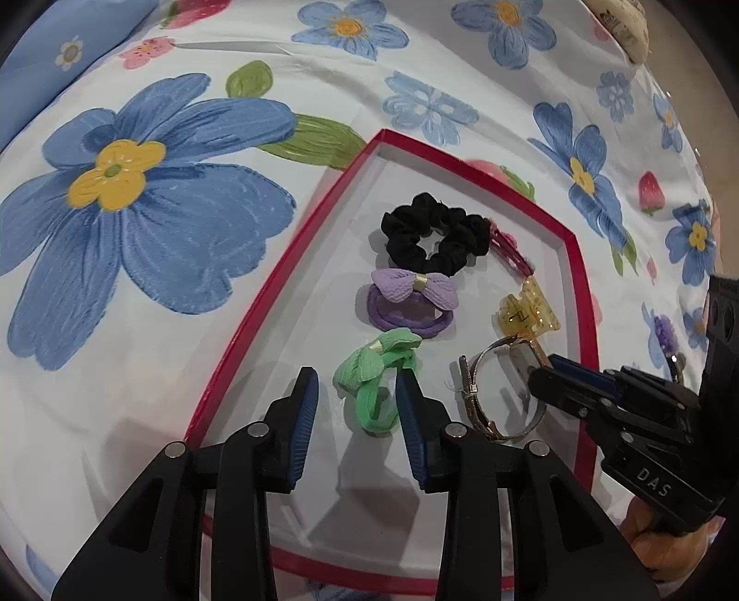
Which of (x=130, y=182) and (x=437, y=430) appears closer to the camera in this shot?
(x=437, y=430)

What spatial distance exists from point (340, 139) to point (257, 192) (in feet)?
0.313

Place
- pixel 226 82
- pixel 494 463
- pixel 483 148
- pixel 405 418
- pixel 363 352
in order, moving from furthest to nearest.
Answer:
pixel 483 148 → pixel 226 82 → pixel 363 352 → pixel 405 418 → pixel 494 463

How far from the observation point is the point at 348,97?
229 mm

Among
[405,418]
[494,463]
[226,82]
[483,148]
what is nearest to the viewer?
[494,463]

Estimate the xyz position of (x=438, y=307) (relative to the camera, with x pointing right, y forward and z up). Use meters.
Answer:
(0.043, 0.144, -0.002)

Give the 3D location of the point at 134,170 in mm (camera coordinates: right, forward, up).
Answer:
(-155, 138, 93)

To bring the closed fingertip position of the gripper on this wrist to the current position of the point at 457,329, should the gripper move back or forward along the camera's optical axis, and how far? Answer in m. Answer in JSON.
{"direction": "forward", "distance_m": 0.032}

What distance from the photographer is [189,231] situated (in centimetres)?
13.4

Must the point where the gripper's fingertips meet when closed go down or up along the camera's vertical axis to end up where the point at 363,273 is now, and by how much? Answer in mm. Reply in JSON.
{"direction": "up", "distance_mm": 52}

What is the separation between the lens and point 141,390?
95 millimetres

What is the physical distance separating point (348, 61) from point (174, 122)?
0.193m

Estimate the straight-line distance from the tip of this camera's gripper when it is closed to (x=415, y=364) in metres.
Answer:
0.032

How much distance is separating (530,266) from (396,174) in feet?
0.424

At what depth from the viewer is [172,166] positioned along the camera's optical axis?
0.148 meters

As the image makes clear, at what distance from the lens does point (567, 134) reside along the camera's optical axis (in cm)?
31.8

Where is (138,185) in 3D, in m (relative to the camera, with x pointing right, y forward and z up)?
(-0.144, 0.136, 0.079)

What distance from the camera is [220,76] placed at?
193mm

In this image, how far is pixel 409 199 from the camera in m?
0.202

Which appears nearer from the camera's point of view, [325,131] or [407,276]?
[407,276]

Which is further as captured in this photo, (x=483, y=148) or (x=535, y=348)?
(x=483, y=148)

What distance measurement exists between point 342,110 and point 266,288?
0.669 feet

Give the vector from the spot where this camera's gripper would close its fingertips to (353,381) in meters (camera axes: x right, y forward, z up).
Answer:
(-0.001, -0.007, 0.000)

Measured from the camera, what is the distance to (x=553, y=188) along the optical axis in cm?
27.3

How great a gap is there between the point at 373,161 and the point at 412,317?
13.5 cm

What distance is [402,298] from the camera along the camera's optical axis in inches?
5.50

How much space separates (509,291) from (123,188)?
0.284 metres
